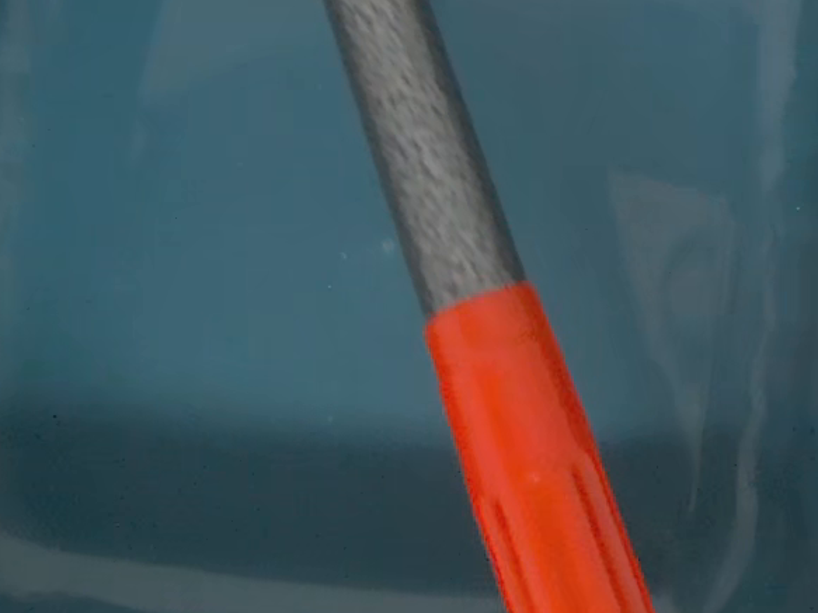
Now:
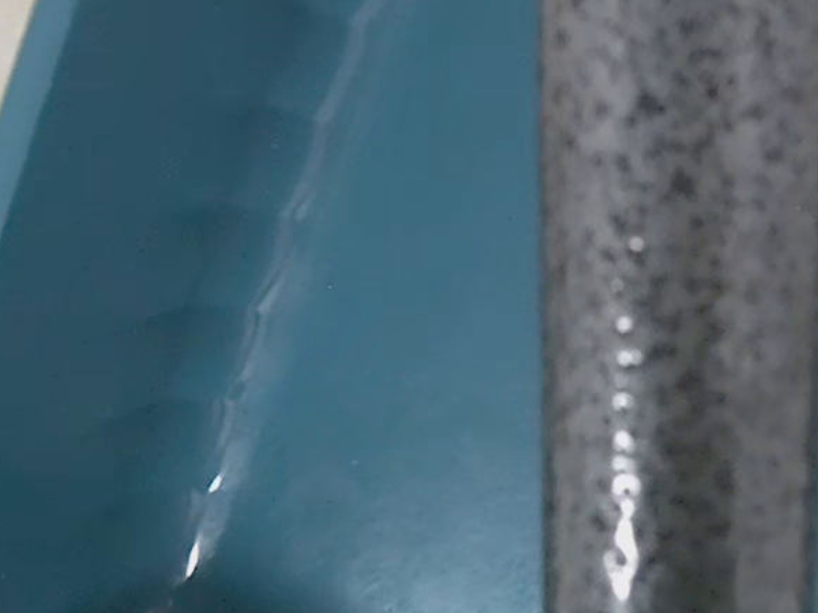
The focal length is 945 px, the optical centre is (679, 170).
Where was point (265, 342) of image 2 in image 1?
[7, 186]
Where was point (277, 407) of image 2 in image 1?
[31, 238]
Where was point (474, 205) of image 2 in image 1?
[165, 11]
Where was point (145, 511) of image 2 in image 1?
out of view
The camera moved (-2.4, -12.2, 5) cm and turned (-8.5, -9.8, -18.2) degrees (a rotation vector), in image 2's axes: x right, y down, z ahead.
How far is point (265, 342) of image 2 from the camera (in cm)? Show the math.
Same point in image 1: (7, 186)
Lens distortion: small, but non-square pixels can throw off triangulation
Depth by eye ≈ 22.2 cm
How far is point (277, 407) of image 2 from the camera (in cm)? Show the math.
Same point in image 1: (31, 238)
Lens distortion: small, but non-square pixels can throw off triangulation
Depth by eye ≈ 22.3 cm
